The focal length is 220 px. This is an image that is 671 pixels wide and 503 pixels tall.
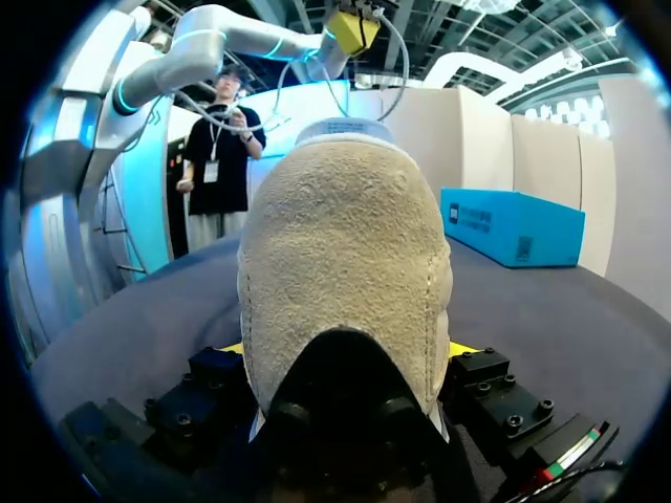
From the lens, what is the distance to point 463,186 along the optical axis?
4.835ft

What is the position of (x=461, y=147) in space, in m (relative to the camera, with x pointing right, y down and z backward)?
(0.862, -0.854, -1.391)

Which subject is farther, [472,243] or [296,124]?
[296,124]

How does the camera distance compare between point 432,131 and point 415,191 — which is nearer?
point 415,191

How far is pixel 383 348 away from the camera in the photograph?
0.061m

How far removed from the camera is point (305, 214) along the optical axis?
6.9cm

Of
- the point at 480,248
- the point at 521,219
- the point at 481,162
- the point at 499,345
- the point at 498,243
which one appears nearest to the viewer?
the point at 499,345

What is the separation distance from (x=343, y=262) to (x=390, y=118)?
203.0 centimetres

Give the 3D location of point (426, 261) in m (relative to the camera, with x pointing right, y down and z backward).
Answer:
(0.026, 0.001, -0.072)

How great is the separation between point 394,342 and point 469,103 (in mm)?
2020

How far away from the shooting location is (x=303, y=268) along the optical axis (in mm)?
67

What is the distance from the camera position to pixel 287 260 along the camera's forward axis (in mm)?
68

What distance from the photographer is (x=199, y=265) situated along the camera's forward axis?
320mm

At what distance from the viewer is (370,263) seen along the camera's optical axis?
6.7cm

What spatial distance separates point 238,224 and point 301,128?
973mm

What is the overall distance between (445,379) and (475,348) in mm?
93

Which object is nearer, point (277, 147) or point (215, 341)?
point (215, 341)

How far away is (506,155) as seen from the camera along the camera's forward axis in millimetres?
1534

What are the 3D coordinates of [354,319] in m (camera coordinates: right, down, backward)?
(0.001, 0.018, -0.063)

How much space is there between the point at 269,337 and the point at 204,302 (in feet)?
0.654

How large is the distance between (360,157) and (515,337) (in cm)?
20.1

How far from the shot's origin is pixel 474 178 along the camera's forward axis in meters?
1.483

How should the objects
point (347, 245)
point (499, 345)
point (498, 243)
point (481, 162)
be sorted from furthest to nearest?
point (481, 162), point (498, 243), point (499, 345), point (347, 245)
